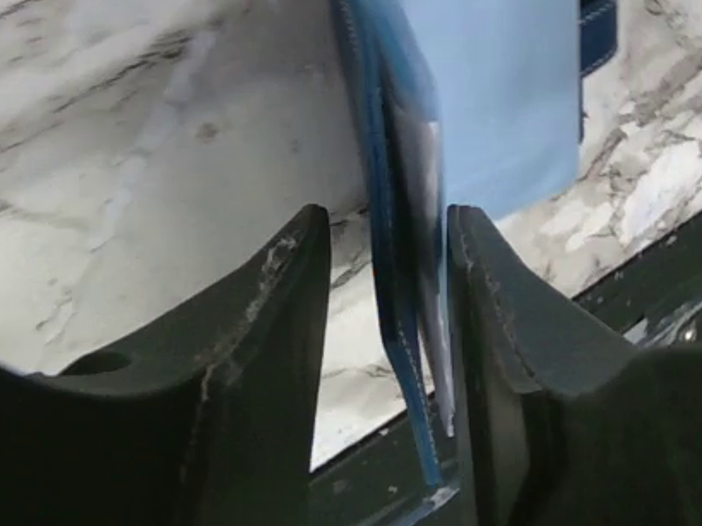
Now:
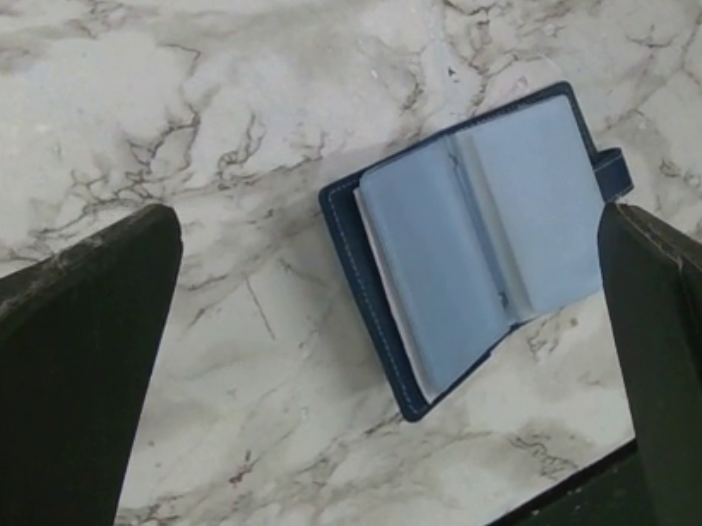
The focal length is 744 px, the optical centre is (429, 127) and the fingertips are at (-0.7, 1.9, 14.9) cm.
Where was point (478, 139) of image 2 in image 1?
out of view
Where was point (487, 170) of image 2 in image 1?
[413, 32]
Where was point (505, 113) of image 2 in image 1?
out of view
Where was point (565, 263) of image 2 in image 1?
[506, 170]
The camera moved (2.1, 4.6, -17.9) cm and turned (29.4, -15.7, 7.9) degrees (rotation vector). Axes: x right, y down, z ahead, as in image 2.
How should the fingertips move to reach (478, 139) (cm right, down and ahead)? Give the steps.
Same point in image 1: out of view, so can't triangulate
Depth by eye ~ 34.9 cm
Right of the camera = (x - centre x) * depth / focal length = (478 - 429) * 34.9 / 744 = 2.3 cm
Down from the camera = (y - centre y) * depth / focal length = (139 - 127) * 34.9 / 744 = 0.6 cm
From the fingertips = (right, down, depth) - fingertips = (2.3, 0.6, 34.9) - (-0.7, 1.9, 14.9) = (3.0, -1.3, 20.0) cm
If I closed now, would that point be between the fingertips? no
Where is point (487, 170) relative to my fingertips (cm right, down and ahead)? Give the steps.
Same point in image 1: (413, 32)
Lens distortion: small
With the camera's turn undone = (413, 32) rotated by (-29.4, 15.7, -7.9) degrees = (646, 422)
Shift in y = 422 - 170 = 252 px
Pixels from centre = 422 - 127 = 295 px
Depth = (focal length * move down - pixels from centre * move ahead) / shift = (744 * 4.6 - 295 * (-17.9)) / 252 = (3422.4 - (-5280.5)) / 252 = 8702.9 / 252 = 34.5 cm
Right of the camera = (x - centre x) * depth / focal length = (487 - 429) * 34.5 / 744 = 2.7 cm
Down from the camera = (y - centre y) * depth / focal length = (170 - 127) * 34.5 / 744 = 2.0 cm
From the fingertips = (right, down, depth) - fingertips = (2.7, 2.0, 34.5) - (-0.7, 1.9, 14.9) = (3.4, 0.1, 19.6) cm
If I closed now, would that point be between the fingertips? no
